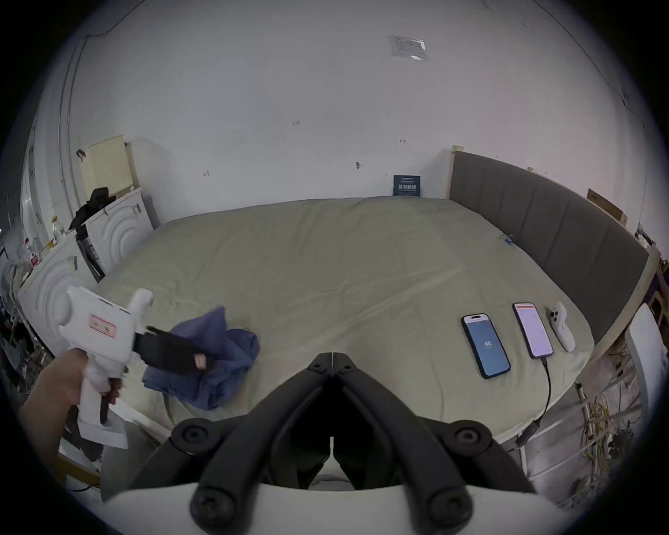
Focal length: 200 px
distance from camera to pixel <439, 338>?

339 mm

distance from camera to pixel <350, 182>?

1121 mm

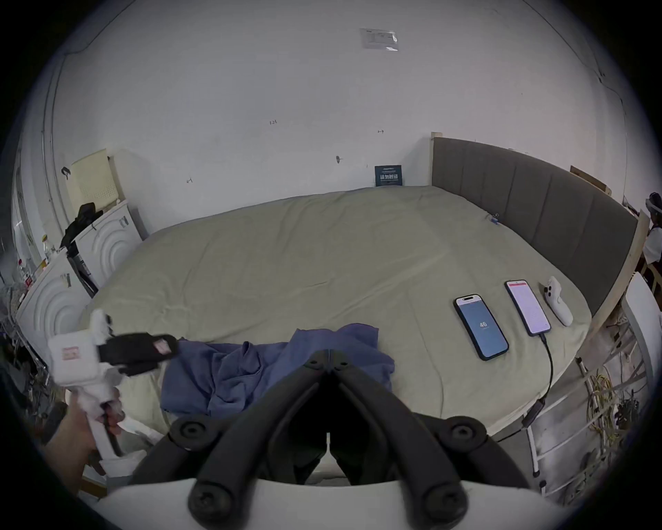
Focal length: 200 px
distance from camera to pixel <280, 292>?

443 mm

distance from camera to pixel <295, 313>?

390 mm

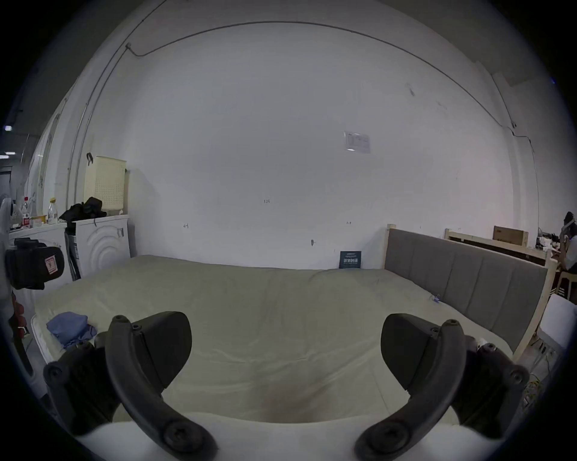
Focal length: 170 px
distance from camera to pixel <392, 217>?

1231 mm

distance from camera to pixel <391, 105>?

1112 mm

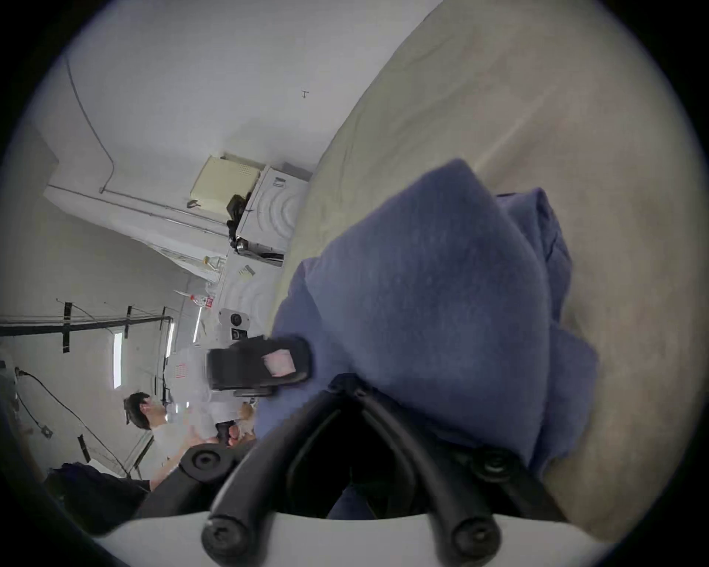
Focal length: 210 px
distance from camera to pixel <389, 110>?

220 mm

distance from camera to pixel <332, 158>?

583 mm

